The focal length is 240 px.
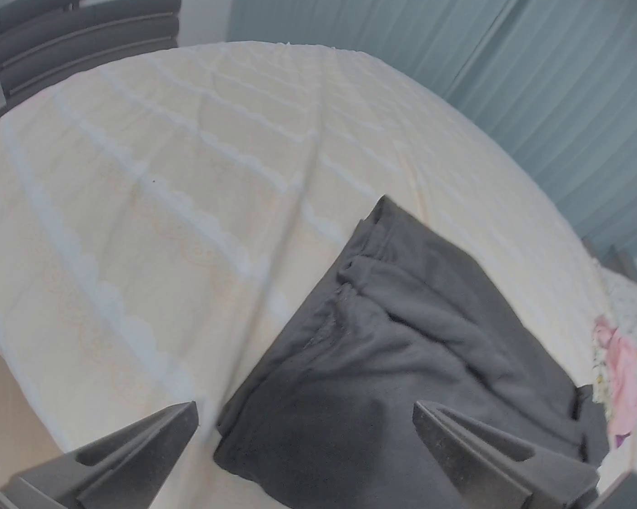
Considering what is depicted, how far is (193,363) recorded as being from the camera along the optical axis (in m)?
0.100

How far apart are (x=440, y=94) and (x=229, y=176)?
1.512 metres

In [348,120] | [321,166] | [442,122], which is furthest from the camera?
[442,122]

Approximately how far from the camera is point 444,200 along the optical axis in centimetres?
30.0

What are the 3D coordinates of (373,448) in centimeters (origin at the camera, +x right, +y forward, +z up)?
(3.1, 9.8, -10.1)

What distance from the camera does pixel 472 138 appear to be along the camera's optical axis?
2.210 ft

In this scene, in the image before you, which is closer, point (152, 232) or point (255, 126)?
point (152, 232)

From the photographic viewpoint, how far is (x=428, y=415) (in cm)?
7.2

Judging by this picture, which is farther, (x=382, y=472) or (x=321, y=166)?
(x=321, y=166)

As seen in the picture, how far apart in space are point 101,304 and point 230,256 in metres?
0.081

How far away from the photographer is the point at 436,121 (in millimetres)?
566

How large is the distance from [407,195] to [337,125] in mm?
138

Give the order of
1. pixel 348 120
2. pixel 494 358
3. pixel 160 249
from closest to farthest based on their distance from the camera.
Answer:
pixel 160 249 → pixel 494 358 → pixel 348 120

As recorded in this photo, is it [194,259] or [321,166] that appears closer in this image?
[194,259]

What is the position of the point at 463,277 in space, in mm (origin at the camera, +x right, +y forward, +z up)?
(138, 205, -18)

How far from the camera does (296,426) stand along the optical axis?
95 mm

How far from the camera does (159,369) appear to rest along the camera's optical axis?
0.301 feet

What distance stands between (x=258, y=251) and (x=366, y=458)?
0.453ft

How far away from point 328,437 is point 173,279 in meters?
0.121

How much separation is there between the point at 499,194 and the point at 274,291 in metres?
0.545

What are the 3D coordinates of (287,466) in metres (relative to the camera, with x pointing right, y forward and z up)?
(-0.013, 0.082, -0.097)

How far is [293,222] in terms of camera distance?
179mm

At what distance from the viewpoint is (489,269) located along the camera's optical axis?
10.20 inches
